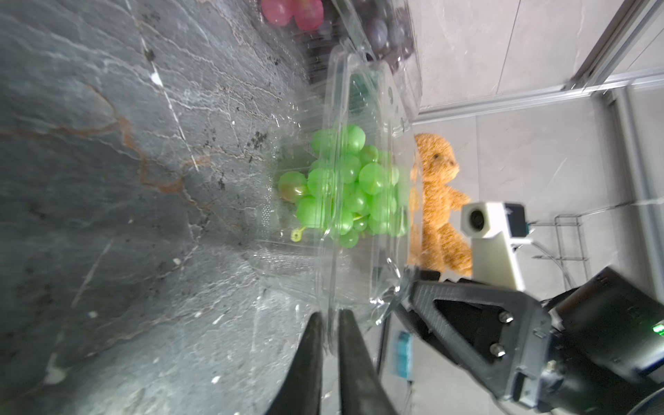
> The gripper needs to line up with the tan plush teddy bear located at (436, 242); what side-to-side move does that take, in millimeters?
right: 211 millimeters
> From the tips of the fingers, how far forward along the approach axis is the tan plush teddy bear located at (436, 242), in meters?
0.312 meters
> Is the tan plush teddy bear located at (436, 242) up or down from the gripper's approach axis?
down
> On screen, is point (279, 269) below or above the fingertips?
above
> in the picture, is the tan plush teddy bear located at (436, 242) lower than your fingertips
no
